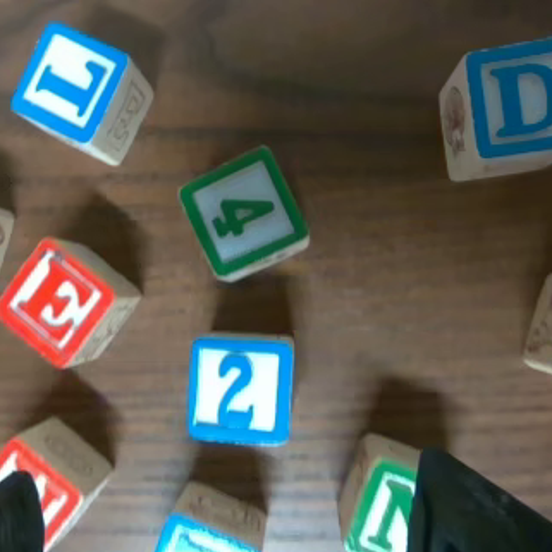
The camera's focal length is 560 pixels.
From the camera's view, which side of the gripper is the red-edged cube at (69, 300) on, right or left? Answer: left
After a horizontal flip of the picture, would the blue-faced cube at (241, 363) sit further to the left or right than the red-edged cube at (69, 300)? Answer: left
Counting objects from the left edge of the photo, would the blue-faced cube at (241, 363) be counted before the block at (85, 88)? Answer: no
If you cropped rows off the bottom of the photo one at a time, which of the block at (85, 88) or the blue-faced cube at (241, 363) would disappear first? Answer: the blue-faced cube
